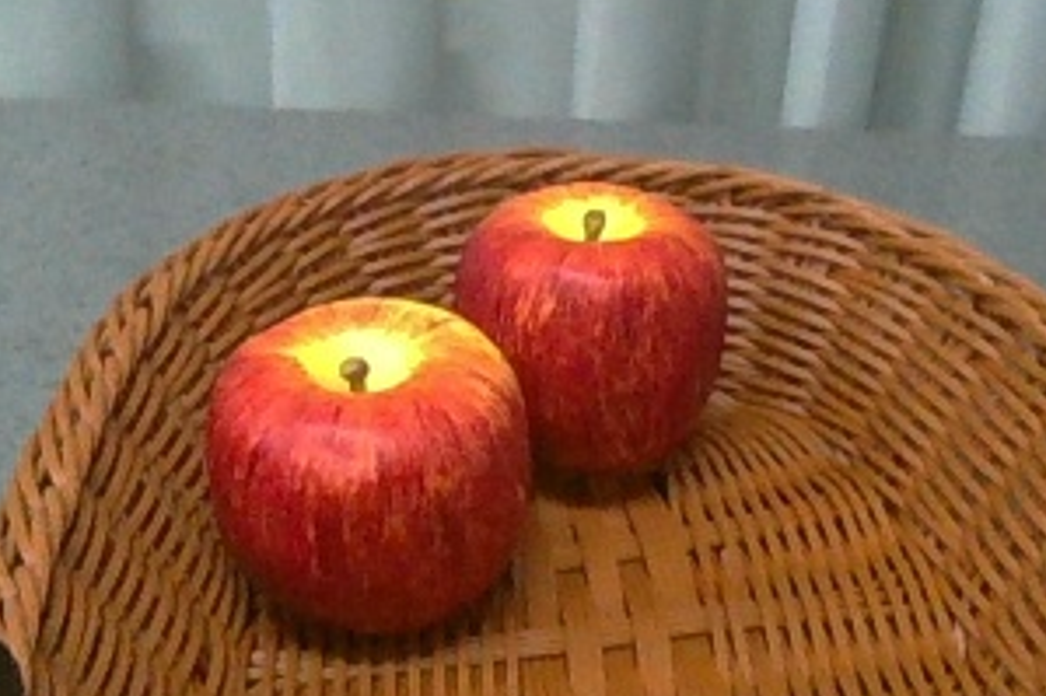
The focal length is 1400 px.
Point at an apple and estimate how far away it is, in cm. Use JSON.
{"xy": [365, 421], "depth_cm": 28.1}
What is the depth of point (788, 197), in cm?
39.9
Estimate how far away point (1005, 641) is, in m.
0.302
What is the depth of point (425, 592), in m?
0.288
